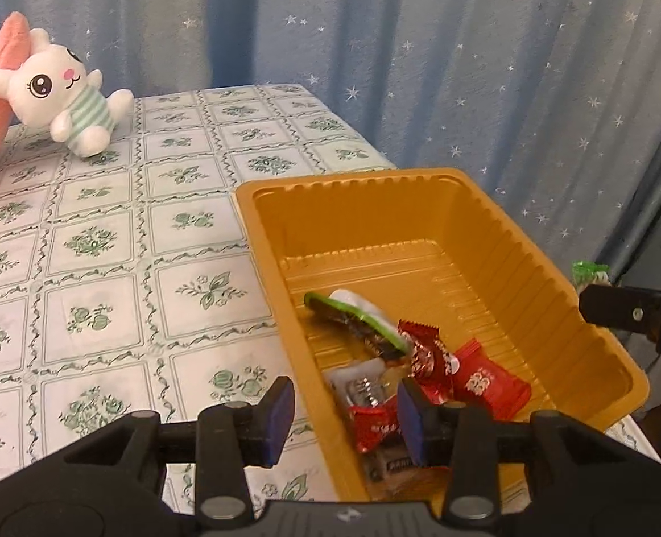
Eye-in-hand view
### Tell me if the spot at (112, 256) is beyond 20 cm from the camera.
yep

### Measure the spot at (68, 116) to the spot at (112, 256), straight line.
21.0 cm

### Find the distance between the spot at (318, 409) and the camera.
18.9 cm

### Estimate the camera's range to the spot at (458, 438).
8.2 cm

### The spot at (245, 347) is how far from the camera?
28.3 cm

